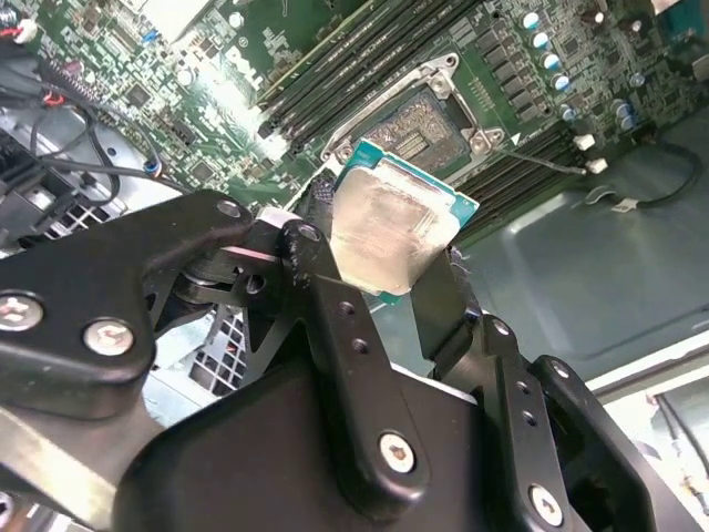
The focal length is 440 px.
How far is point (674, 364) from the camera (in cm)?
18.3
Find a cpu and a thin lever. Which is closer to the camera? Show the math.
Cpu: pixel (389, 231), depth ≈ 14.5 cm
Thin lever: pixel (546, 162), depth ≈ 28.5 cm
Depths: 14.5 < 28.5
Closer: cpu
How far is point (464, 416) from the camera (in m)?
0.086
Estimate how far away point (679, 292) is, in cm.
20.2
